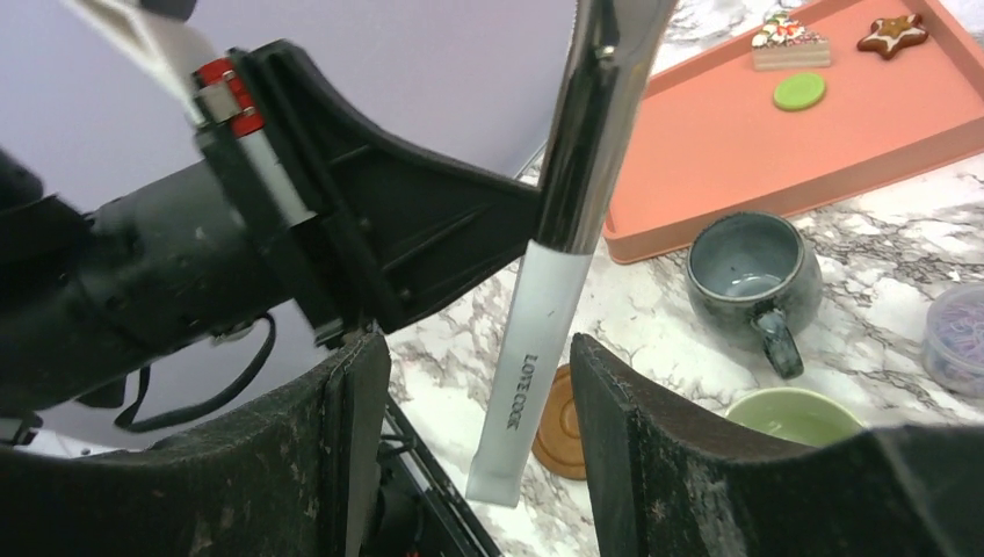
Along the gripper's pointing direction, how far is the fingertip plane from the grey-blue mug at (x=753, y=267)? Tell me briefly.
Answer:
20.2 centimetres in the pointing direction.
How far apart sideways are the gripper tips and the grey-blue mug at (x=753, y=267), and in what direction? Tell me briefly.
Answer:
22.6 centimetres to the right, approximately.
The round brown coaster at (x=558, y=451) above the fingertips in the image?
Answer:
No.
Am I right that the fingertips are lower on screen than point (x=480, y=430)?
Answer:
No.
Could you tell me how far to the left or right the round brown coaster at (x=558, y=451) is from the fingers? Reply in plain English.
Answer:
6.3 centimetres to the right to line up with the round brown coaster.
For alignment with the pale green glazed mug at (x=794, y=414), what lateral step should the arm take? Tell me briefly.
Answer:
19.8 centimetres to the right.
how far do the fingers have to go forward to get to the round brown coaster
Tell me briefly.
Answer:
9.2 centimetres along the approach axis.
